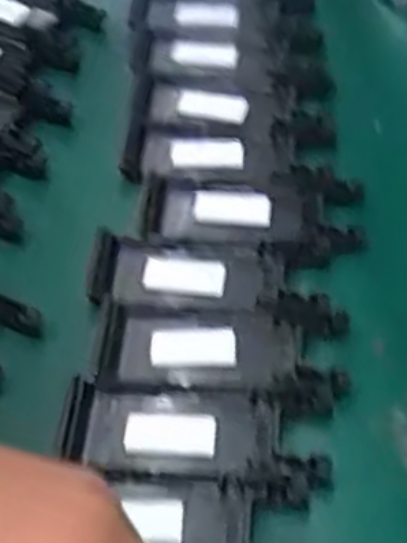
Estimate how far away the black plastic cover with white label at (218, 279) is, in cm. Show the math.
Edges: (89, 277), (346, 315)
True size ~ 11.4 cm
Size in the image = sqrt((346 - 89)**2 + (315 - 277)**2) = 260 px
Focal length ~ 970 px
Distance from the camera = focal length * true size / size in the image = 970 * 11.4 / 260 = 42.5 cm
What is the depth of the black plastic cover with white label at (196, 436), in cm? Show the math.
Edges: (65, 417), (331, 465)
True size ~ 10.5 cm
Size in the image = sqrt((331 - 65)**2 + (465 - 417)**2) = 270 px
Distance from the camera = focal length * true size / size in the image = 970 * 10.5 / 270 = 37.7 cm
